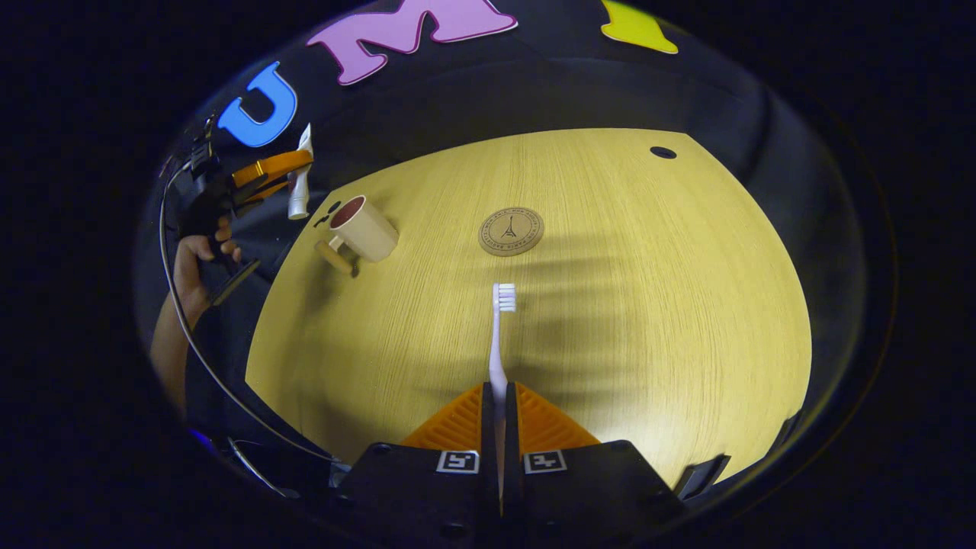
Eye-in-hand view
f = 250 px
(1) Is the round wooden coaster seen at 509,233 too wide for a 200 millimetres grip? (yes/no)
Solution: no
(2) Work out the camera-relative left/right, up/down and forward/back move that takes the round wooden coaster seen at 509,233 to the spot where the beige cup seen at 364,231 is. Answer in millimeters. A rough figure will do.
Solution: 220 to the left / 12 up / 2 forward
